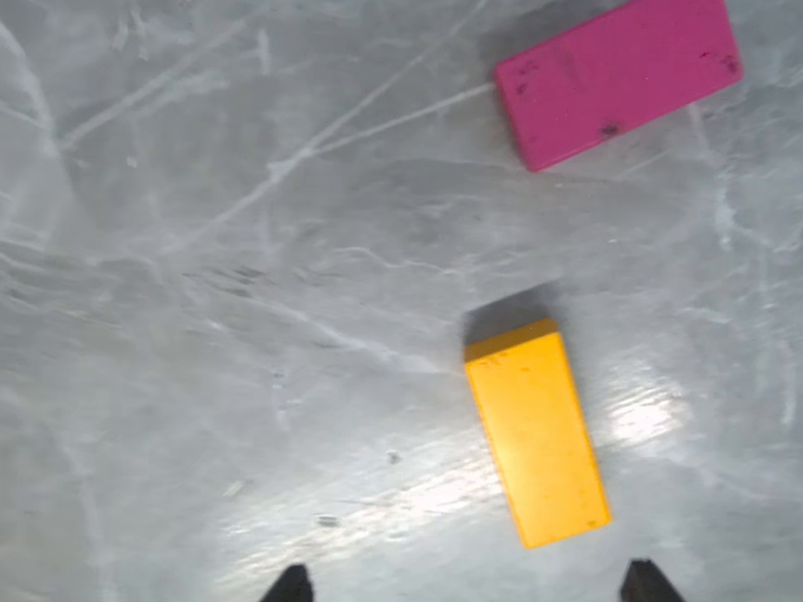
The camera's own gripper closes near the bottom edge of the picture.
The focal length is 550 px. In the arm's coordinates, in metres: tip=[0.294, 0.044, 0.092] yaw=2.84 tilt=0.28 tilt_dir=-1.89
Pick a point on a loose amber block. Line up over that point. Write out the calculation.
Loose amber block: at (536, 437)
Where the gripper would land: (476, 420)
Offset right in the picture ≈ 0.018 m
Offset up in the picture ≈ -0.005 m
Picture right, in the arm's axes = (cos(yaw), sin(yaw)) = (cos(2.84), sin(2.84)) = (-0.955, 0.297)
Picture up, in the arm's axes = (-sin(yaw), cos(yaw)) = (-0.297, -0.955)
Move = offset right × picture right + offset up × picture up = 0.018 × (-0.955, 0.297) + (-0.005) × (-0.297, -0.955) = (-0.016, 0.010) m
Goal = tip + move = (0.294, 0.044) + (-0.016, 0.010) = (0.278, 0.054) m
Distance to move = √((-0.016)² + 0.010²) = 0.019 m
Already lined up (within 0.02 m)? 0.019 < 0.02, so yes
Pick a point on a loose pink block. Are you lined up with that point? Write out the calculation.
Loose pink block: at (621, 66)
Where the gripper would land: (476, 420)
Offset right in the picture ≈ 0.037 m
Offset up in the picture ≈ 0.092 m
Picture right, in the arm's axes = (cos(yaw), sin(yaw)) = (cos(2.84), sin(2.84)) = (-0.955, 0.297)
Picture up, in the arm's axes = (-sin(yaw), cos(yaw)) = (-0.297, -0.955)
Move = offset right × picture right + offset up × picture up = 0.037 × (-0.955, 0.297) + 0.092 × (-0.297, -0.955) = (-0.063, -0.077) m
Goal = tip + move = (0.294, 0.044) + (-0.063, -0.077) = (0.231, -0.033) m
Distance to move = √((-0.063)² + (-0.077)²) = 0.099 m
Lined up (within 0.02 m)? 0.099 ≥ 0.02, so no
